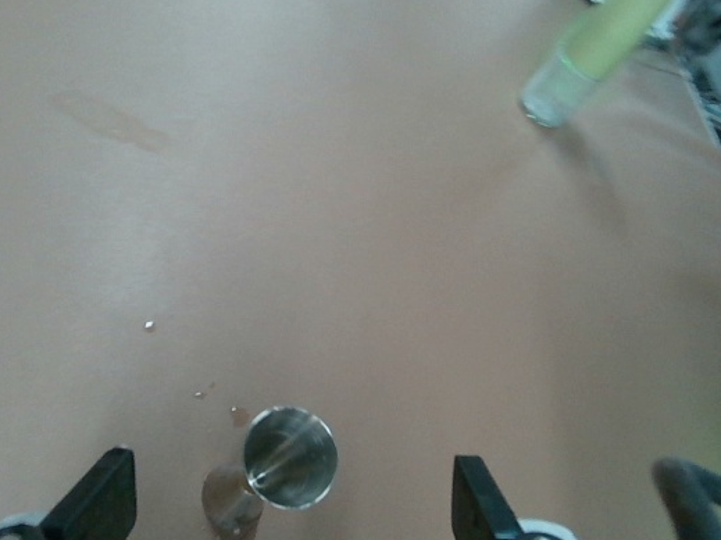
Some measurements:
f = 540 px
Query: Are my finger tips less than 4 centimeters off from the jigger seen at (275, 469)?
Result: No
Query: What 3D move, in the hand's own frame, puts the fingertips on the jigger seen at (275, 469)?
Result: Left by 1.5 centimeters, down by 3.7 centimeters, forward by 8.9 centimeters
